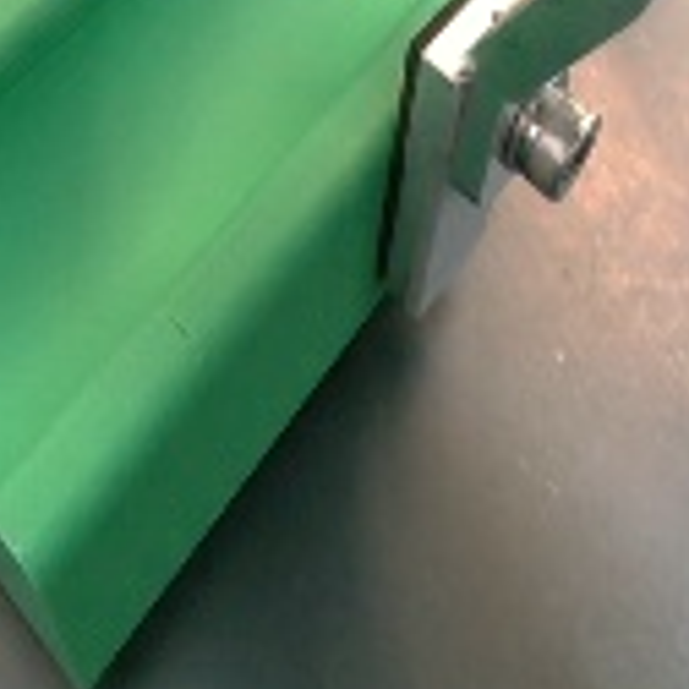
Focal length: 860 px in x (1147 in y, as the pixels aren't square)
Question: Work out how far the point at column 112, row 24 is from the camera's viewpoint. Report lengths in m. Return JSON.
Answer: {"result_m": 0.143}

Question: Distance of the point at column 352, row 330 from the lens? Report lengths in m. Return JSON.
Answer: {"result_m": 0.147}

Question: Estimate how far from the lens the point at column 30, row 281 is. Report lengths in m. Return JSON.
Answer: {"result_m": 0.128}

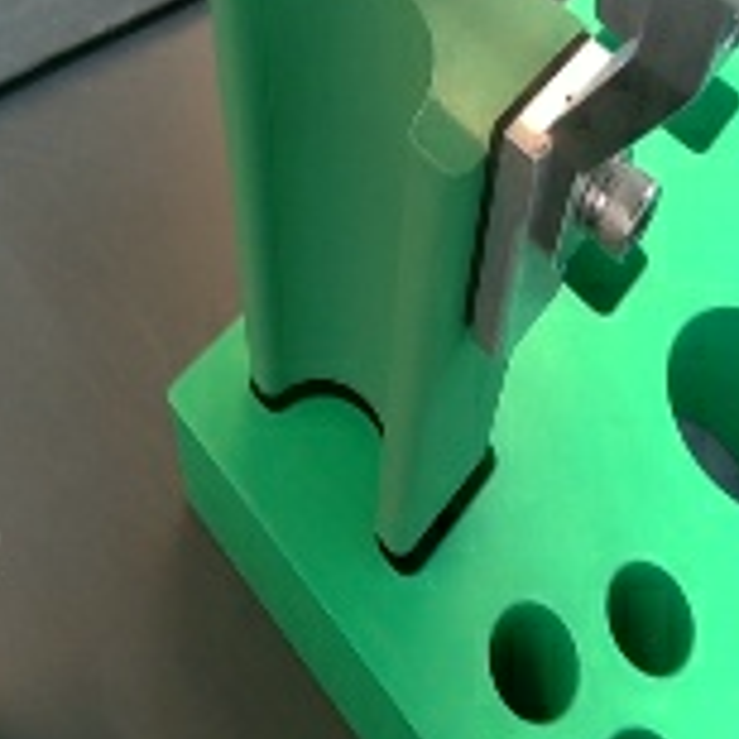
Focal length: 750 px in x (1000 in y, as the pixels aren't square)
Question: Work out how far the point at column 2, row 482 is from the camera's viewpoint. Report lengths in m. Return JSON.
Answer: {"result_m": 0.240}

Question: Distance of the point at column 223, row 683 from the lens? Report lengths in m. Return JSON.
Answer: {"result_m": 0.222}

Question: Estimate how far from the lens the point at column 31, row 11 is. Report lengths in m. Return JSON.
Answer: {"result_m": 0.304}

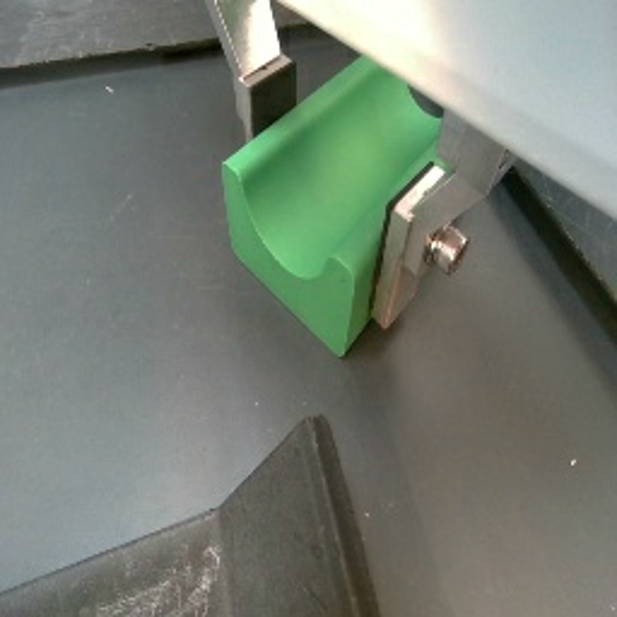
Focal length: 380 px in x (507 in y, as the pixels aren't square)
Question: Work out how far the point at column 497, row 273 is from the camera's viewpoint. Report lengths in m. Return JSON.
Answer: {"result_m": 0.156}

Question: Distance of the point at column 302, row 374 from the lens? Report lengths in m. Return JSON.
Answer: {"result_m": 0.133}

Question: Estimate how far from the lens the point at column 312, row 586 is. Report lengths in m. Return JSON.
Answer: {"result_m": 0.076}

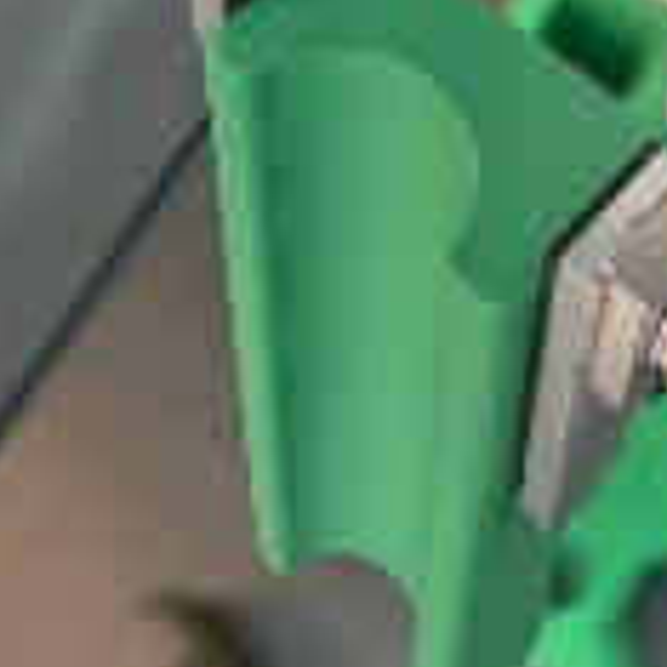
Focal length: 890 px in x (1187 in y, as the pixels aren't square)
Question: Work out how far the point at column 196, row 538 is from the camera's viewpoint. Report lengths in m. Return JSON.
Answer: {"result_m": 0.491}

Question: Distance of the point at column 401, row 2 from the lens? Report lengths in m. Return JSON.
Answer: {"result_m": 0.136}

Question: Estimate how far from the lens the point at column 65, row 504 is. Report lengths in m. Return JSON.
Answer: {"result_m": 0.524}

